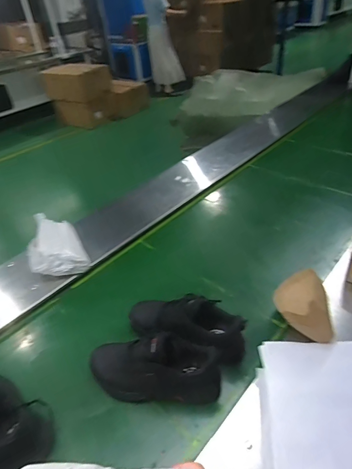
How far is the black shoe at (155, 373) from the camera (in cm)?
66.0
